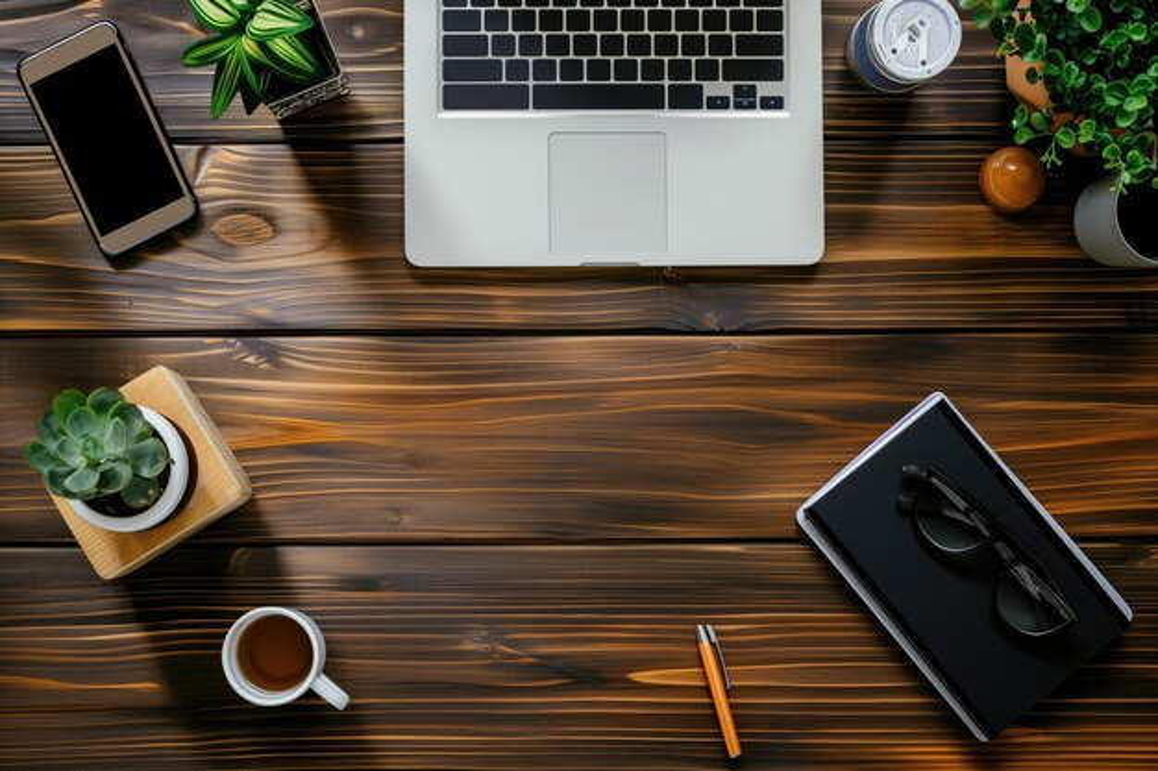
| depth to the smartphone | 101.3 cm |
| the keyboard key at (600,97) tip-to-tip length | 9.3 cm |
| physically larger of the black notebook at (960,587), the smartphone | the black notebook |
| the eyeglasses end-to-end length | 15.9 cm |
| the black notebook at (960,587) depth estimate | 100.8 cm |
